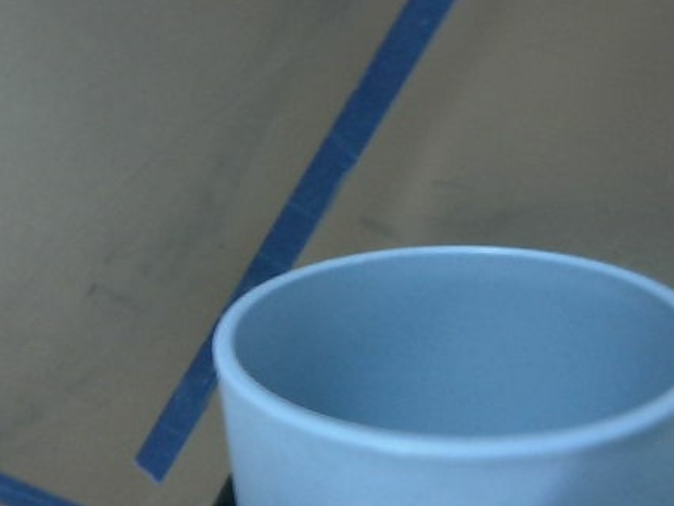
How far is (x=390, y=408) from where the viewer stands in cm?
16.1

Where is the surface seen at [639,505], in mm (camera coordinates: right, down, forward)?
(45, 37, 107)

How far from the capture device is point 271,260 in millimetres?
198

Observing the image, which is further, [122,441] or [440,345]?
[122,441]

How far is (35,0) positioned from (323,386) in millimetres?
112

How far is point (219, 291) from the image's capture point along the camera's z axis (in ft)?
0.657

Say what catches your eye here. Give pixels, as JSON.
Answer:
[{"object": "cup", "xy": [464, 434]}]

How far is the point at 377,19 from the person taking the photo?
17.9 cm

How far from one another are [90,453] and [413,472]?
0.147 meters

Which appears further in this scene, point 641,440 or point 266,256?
point 266,256

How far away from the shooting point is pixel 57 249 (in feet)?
0.640

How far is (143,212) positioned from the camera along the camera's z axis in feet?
0.633

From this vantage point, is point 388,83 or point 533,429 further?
point 388,83

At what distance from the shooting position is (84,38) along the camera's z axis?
0.587 feet

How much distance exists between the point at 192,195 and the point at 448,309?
0.243 feet

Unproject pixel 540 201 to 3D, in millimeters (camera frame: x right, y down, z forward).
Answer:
(55, -14, 195)

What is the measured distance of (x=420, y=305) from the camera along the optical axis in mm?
161
